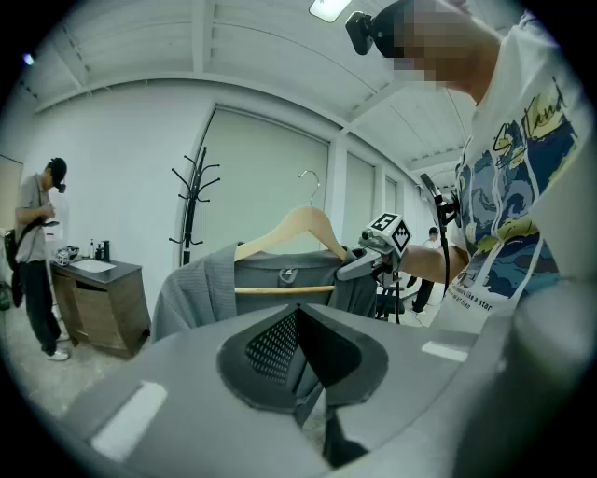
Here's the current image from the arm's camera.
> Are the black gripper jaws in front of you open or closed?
Slightly open
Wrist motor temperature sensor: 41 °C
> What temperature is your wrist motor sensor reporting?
41 °C
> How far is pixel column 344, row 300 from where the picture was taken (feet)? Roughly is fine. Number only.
1
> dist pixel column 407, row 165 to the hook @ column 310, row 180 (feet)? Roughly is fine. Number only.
7
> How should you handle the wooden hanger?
Grip it firmly near the base of its hook and keep it level so the clothing doesn't slide off.
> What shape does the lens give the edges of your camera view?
Rounded, with dark corners
